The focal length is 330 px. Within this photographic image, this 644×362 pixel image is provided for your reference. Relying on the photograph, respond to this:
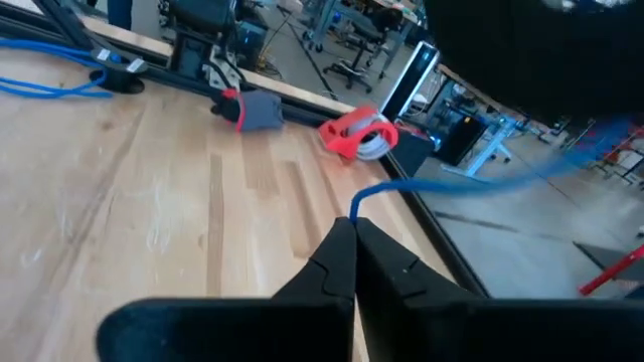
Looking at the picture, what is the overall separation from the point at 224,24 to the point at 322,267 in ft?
1.605

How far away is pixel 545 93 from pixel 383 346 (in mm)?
62

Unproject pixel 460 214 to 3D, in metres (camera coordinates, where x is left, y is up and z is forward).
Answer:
(-1.066, -0.277, 2.480)

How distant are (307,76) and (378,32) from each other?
1.263 meters

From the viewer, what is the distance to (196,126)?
45.6 cm

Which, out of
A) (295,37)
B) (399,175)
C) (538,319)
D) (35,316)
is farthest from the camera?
(295,37)

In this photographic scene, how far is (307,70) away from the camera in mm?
3722

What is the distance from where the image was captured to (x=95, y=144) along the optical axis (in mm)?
345

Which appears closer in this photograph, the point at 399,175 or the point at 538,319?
the point at 538,319

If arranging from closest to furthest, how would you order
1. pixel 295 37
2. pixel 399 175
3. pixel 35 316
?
pixel 35 316 → pixel 399 175 → pixel 295 37

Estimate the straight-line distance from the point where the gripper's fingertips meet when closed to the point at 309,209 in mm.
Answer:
309

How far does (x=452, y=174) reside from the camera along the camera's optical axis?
10.221 feet

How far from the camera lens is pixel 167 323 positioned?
34 millimetres

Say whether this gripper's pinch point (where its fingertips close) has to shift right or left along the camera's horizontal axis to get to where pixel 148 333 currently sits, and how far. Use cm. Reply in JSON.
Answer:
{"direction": "left", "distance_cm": 2.9}

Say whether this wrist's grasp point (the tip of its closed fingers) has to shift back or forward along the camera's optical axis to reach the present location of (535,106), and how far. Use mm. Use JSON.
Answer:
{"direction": "back", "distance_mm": 43}

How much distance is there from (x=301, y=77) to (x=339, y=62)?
1.446 metres

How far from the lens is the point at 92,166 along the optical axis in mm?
320

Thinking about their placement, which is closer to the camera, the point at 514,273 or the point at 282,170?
the point at 282,170

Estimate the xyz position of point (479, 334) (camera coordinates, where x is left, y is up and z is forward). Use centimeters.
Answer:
(-1.7, -1.7, 3.6)

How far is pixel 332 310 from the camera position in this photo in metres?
0.034

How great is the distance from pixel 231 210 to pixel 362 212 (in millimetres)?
191

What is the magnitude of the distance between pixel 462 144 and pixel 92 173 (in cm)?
333.5

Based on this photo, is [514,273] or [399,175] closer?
[399,175]

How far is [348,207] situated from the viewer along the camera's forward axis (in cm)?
45.7

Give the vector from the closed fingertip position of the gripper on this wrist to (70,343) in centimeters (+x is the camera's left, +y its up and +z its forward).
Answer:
(16.8, -8.6, 9.3)

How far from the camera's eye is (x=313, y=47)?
186.33 inches

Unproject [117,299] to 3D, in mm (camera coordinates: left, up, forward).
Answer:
(149, -88, 234)
